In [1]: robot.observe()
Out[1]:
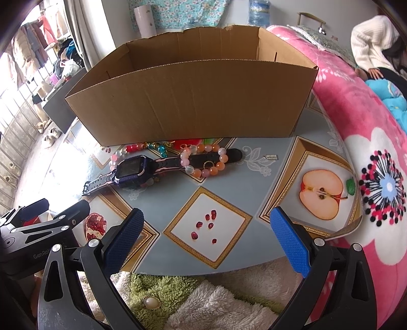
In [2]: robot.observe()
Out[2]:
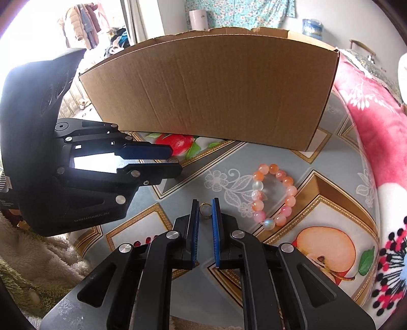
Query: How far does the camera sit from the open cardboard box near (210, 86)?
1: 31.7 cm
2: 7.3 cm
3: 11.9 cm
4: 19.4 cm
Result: 3
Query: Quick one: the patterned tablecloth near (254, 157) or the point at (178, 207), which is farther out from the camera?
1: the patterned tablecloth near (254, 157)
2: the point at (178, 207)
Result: 1
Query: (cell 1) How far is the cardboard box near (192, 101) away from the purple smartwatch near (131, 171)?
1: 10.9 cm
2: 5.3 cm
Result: 1
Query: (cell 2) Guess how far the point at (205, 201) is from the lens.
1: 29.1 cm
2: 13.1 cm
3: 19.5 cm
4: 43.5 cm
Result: 2
